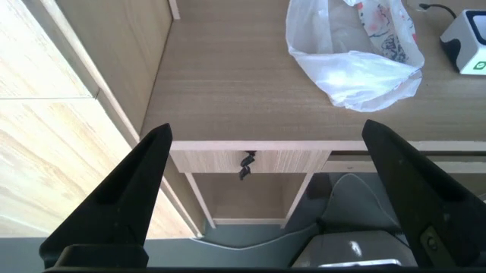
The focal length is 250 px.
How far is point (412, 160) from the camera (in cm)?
9.3
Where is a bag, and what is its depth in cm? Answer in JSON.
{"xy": [350, 36], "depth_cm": 50.8}
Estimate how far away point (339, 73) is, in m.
0.38
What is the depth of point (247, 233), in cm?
97.4
